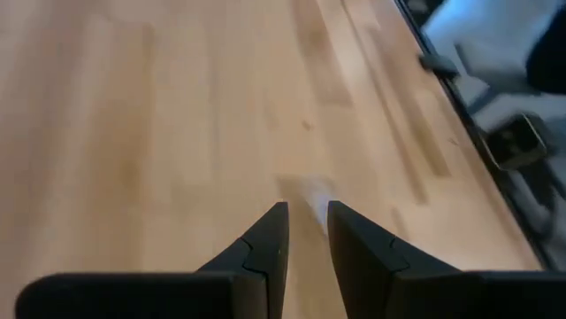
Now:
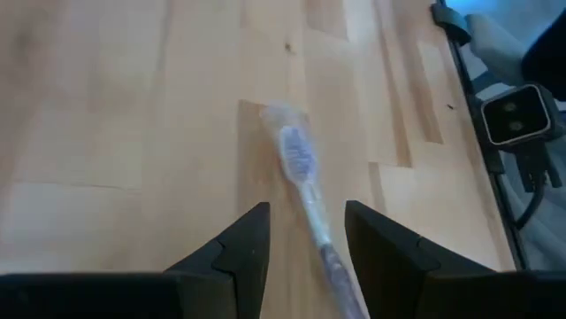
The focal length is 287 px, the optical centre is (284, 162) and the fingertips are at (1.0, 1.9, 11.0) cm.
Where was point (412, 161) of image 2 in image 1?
[427, 197]
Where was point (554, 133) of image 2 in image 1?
[550, 151]
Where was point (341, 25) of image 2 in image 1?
[344, 93]
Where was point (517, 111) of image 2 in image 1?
[514, 138]
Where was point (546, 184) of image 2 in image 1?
[554, 195]
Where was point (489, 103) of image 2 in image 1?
[490, 134]
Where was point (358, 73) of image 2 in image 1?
[366, 130]
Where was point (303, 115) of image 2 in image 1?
[328, 178]
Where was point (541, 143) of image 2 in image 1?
[542, 160]
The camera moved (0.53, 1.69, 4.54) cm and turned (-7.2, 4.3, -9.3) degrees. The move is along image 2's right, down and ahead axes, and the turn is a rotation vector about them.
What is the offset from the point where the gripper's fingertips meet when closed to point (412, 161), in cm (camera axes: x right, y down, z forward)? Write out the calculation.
Match in image 1: (427, 197)
Lens distortion: small
With the camera's turn undone = (427, 197) rotated by (7.2, -4.3, 9.3) degrees = (395, 180)
Shift in y = 180 - 161 = 19 px
Pixels from centre = 180 - 162 = 18 px
Depth = (focal length · move down - pixels from centre · move ahead) / shift = (287 · 1.69 - 18 · 4.54) / 19 = (485.03 - 81.72) / 19 = 403.31 / 19 = 21.2 cm
Right of the camera = (x - centre x) · depth / focal length = (412 - 284) · 21.2 / 287 = 9.5 cm
Down from the camera = (y - centre y) · depth / focal length = (161 - 162) · 21.2 / 287 = -0.1 cm
From the fingertips = (right, down, depth) - fingertips = (9.5, -0.1, 21.2) - (1.0, 1.9, 11.0) = (8.5, -2.0, 10.2) cm
Between the fingers? no
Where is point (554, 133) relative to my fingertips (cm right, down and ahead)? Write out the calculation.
Match in image 1: (550, 151)
Lens distortion: small
With the camera's turn undone = (550, 151) rotated by (7.2, -4.3, 9.3) degrees = (515, 156)
Shift in x = 515 - 554 = -39 px
Pixels from centre = 515 - 284 = 231 px
Depth = (focal length · move right - pixels from centre · move ahead) / shift = (287 · 0.53 - 231 · 4.54) / (-39) = (152.11 - 1048.74) / (-39) = -896.63 / (-39) = 23.0 cm
Right of the camera ≈ 21.9 cm
Down from the camera ≈ -2.3 cm
From the fingertips = (right, down, depth) - fingertips = (21.9, -2.3, 23.0) - (1.0, 1.9, 11.0) = (20.9, -4.2, 12.0) cm
Between the fingers? no
